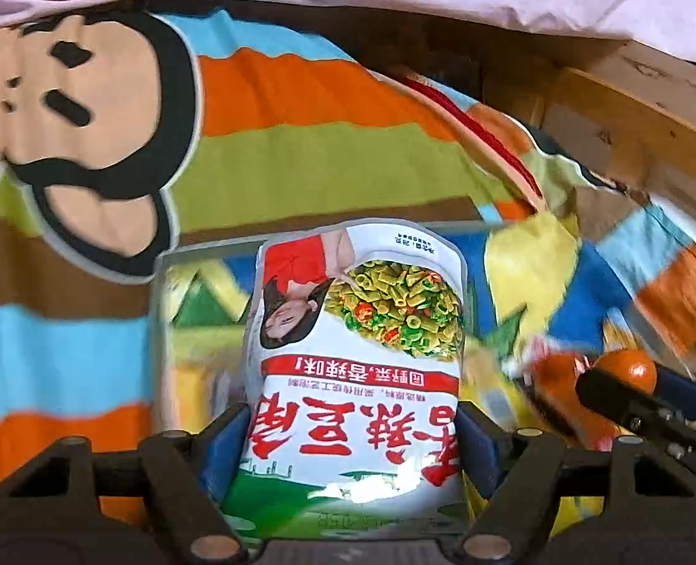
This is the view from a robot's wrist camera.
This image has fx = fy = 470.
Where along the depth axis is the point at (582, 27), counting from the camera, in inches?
Around 17.5in.
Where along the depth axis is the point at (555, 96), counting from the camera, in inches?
Around 22.0in.
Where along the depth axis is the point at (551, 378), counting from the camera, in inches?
Around 11.1in.
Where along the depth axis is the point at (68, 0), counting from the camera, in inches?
Around 13.0in.
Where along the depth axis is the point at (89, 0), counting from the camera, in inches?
Around 13.3in.
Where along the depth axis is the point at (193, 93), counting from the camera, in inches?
Around 14.1in.
